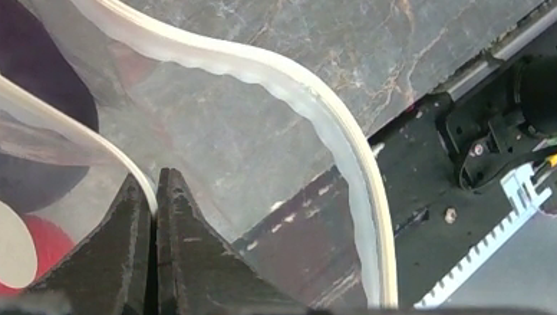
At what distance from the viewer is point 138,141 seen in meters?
0.367

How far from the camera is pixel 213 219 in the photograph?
1.298 ft

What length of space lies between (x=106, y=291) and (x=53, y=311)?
0.047 m

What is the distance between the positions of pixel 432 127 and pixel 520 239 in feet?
0.414

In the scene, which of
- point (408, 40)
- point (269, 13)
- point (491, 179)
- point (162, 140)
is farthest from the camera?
point (491, 179)

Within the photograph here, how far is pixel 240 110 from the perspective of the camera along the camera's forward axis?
406 millimetres

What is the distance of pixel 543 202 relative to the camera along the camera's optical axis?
1.849 feet

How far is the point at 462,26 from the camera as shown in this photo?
520 mm

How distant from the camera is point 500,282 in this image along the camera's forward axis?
0.533 m

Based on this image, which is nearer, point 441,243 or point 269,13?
point 269,13

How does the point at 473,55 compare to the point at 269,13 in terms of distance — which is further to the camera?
the point at 473,55

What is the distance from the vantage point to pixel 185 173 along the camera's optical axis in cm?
38.4

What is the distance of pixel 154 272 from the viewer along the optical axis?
94 millimetres

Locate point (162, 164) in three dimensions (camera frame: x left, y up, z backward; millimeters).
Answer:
(71, -4, -376)

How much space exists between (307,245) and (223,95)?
0.384 feet

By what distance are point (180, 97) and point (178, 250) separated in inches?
11.63

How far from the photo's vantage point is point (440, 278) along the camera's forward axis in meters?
0.495

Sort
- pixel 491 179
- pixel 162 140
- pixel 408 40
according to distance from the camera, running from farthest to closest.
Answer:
pixel 491 179
pixel 408 40
pixel 162 140

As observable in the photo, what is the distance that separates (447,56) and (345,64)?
3.94 inches

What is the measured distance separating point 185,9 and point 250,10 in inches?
1.87

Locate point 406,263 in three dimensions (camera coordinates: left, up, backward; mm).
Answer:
(-88, -75, -477)

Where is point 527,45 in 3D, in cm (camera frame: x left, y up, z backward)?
(-20.2, 9.4, -55.3)

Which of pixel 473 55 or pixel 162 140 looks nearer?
pixel 162 140
